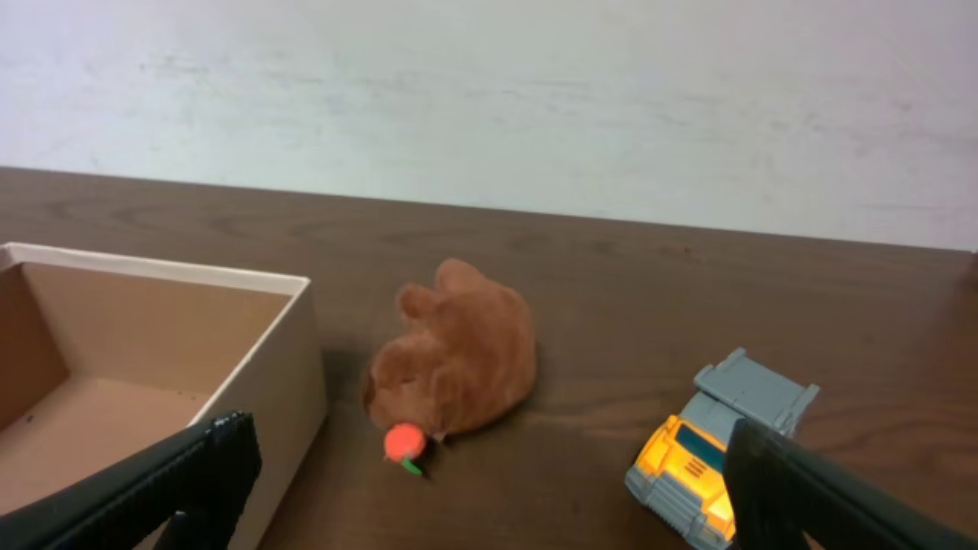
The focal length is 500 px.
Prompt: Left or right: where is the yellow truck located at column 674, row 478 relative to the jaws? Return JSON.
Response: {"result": "right"}

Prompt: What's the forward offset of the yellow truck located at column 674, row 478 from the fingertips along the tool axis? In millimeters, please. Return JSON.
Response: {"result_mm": 109}

